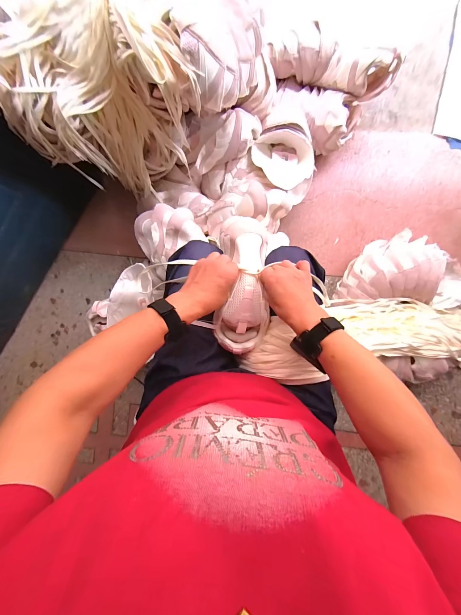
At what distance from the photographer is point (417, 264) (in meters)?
0.693

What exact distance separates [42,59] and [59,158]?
174mm

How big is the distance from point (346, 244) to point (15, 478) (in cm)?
95.4

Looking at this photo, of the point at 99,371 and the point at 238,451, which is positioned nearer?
the point at 238,451

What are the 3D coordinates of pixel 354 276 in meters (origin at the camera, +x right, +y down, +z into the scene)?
(0.381, -0.094, 0.770)

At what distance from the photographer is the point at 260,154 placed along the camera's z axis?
75.4 cm

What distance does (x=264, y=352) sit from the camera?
17.67 inches

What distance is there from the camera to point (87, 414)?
0.260 m

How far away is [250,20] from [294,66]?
287 mm

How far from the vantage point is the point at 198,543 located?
14.1 cm

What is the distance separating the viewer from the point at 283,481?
166 millimetres

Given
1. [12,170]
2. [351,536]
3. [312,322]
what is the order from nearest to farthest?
[351,536]
[312,322]
[12,170]

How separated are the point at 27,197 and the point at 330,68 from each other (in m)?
0.932

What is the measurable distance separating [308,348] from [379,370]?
85 millimetres

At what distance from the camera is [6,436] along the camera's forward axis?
0.210 meters

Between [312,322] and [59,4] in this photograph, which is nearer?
[312,322]

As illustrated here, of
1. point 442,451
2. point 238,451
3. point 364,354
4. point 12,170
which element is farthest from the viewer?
point 12,170

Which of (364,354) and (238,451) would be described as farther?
(364,354)

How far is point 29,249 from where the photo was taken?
0.782m

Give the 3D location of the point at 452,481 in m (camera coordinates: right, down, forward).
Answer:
(0.188, 0.147, 0.212)

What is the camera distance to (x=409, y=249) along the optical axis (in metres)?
0.705

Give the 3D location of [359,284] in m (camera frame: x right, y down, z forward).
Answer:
(0.385, -0.070, 0.750)

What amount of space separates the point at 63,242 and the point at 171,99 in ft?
2.207
